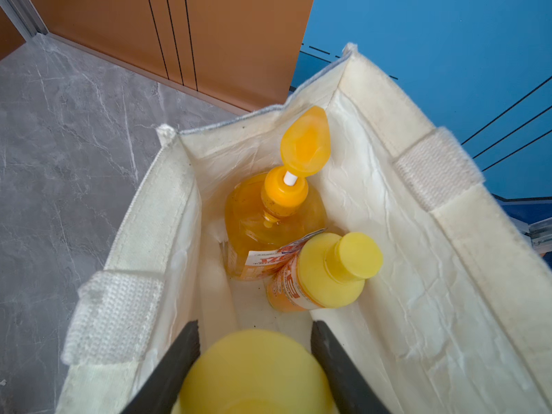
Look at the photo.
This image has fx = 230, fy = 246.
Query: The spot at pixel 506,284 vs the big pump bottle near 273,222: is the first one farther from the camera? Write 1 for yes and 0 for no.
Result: 0
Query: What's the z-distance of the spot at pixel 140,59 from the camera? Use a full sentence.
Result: The estimated depth of the spot at pixel 140,59 from the camera is 0.499 m.
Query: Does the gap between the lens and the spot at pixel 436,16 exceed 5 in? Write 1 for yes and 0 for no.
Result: 1
